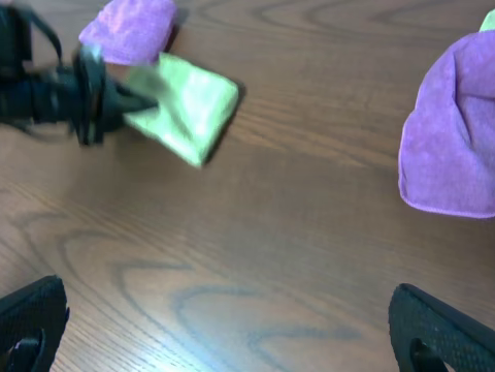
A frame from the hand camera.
The left/right displacement of the cloth near x=480, y=143 relative to the tool tip is 10.7 inches right.
The camera is separated from the cloth near x=480, y=143 by 14.1 inches.
